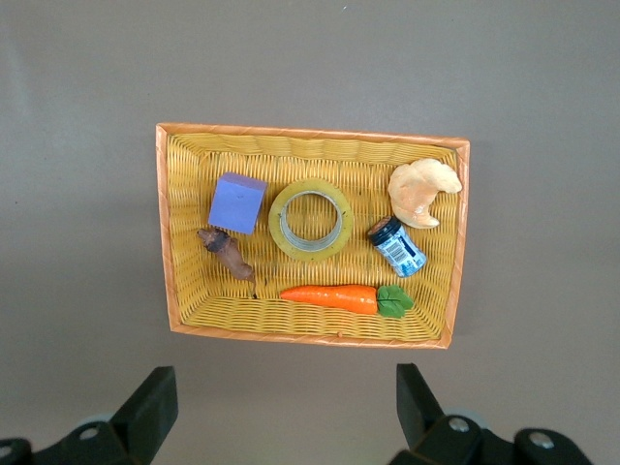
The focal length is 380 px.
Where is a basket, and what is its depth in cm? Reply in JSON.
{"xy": [211, 304], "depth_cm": 55.6}
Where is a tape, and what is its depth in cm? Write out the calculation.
Position in the image: (300, 249)
Edge pixels: (273, 238), (347, 201)
Apparent span = sqrt((347 - 273)^2 + (238 - 201)^2) = 83 px
Real span ≈ 10.9 cm
Depth = focal length * real span / apparent span = 380 * 10.9 / 83 = 49.9 cm
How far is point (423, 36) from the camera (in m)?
0.493
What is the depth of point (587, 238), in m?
0.541
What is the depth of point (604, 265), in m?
0.548
